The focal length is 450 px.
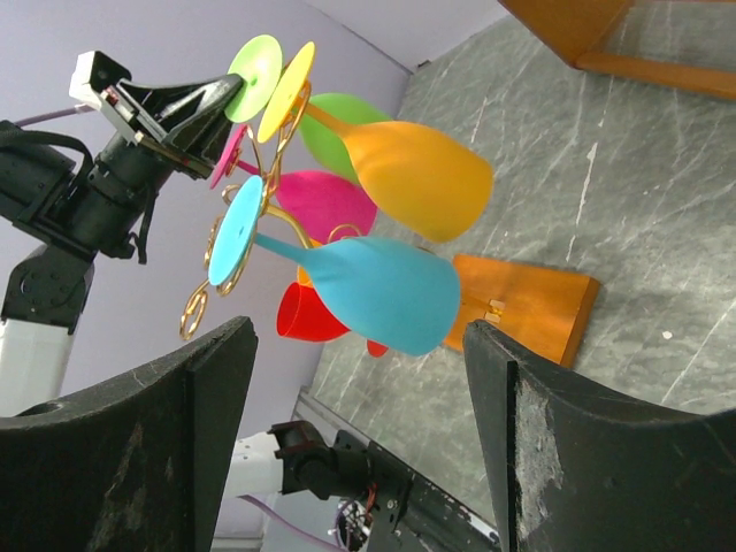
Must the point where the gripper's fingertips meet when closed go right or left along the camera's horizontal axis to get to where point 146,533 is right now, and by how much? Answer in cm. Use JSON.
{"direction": "left", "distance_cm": 3.9}

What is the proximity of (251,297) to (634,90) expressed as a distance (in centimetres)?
67.4

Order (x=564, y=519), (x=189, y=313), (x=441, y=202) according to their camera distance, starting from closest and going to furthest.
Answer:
(x=564, y=519), (x=441, y=202), (x=189, y=313)

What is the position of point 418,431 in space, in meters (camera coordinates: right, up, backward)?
(0.055, -0.210, -0.597)

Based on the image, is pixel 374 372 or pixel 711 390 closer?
pixel 711 390

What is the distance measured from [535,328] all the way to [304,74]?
1.117 feet

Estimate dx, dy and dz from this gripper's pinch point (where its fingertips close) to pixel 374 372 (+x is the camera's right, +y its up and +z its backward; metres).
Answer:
(-0.001, -0.142, -0.576)

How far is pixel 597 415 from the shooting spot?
0.222 ft

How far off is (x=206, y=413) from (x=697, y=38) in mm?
564

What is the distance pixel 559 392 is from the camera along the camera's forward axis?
0.272 feet

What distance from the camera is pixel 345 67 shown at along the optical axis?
3.039 feet

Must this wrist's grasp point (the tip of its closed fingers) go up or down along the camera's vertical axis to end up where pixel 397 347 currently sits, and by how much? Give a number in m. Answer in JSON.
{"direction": "down", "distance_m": 0.040}

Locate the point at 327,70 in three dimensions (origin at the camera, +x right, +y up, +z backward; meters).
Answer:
(-0.099, 0.406, -0.905)

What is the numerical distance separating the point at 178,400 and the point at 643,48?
59.2cm

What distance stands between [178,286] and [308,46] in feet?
1.96

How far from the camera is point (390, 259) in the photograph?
319 mm

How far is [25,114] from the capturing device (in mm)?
667

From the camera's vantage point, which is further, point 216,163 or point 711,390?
point 216,163

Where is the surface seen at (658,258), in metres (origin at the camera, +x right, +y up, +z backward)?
(0.257, 0.013, -0.409)

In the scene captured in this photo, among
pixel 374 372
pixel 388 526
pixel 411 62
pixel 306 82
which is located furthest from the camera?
pixel 411 62

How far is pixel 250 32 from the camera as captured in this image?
2.710 ft

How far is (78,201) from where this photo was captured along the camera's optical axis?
40.0 cm

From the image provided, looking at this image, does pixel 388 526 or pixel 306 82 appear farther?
pixel 388 526

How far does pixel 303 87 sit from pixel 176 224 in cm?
58.4

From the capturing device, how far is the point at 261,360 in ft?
2.83

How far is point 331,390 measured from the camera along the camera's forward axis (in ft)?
2.69

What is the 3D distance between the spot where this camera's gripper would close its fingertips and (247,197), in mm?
173
